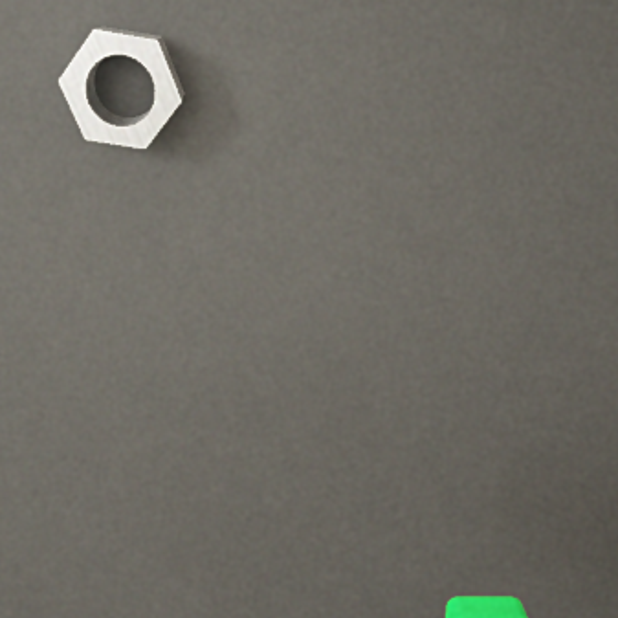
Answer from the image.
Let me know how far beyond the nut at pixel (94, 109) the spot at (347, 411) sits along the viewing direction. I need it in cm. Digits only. 5.4
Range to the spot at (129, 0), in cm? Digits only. 18.1
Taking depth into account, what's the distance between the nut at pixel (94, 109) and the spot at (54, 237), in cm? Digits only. 4.1
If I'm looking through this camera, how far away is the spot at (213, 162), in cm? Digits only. 19.9
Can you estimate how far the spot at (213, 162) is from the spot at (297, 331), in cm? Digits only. 5.6
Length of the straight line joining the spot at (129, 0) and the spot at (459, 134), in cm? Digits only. 9.1
